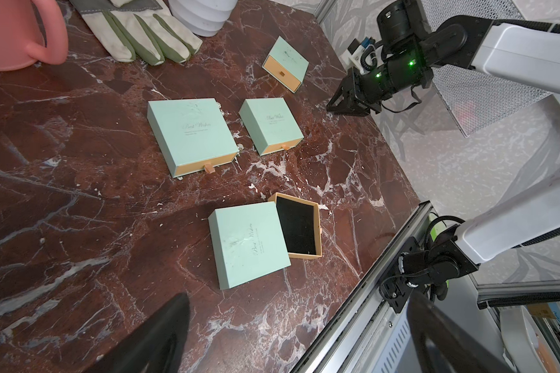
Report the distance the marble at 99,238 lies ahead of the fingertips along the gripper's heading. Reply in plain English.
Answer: 0.121 metres.
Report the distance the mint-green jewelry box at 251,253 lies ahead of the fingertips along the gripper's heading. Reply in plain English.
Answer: 0.152 metres.
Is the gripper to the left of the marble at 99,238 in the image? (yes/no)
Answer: No
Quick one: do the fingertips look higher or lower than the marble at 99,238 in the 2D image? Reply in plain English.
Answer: The fingertips are lower in the 2D image.
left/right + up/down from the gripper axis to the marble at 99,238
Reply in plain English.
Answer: The in-plane displacement from the gripper axis to the marble at 99,238 amounts to 0.214 metres to the left and 0.070 metres down.
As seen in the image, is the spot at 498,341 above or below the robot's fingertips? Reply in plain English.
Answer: The spot at 498,341 appears below the robot's fingertips in the image.
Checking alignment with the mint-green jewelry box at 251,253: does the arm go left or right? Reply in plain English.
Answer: From what I can see, left.
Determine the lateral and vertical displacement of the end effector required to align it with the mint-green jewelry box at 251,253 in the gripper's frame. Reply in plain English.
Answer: It's 0.061 metres to the left and 0.120 metres down in the gripper's frame.
